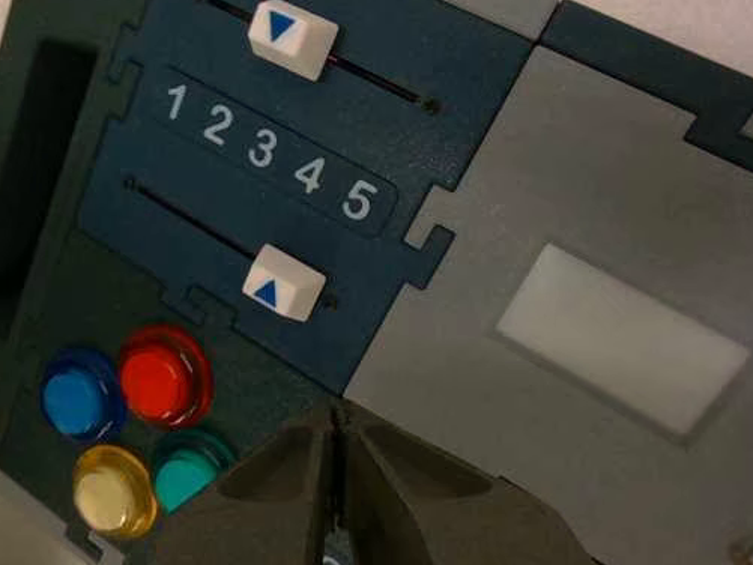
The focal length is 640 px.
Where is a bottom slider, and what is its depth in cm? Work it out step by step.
Pixel: (283, 286)
Endpoints: (251, 266), (316, 303)
Size in the image = sqrt((316 - 251)**2 + (303 - 266)**2) = 75 px
True size ~ 2.0 cm
Depth = focal length * true size / size in the image = 640 * 2.0 / 75 = 17.1 cm
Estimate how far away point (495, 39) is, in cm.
14.6
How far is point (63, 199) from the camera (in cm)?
20.1
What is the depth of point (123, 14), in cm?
18.1
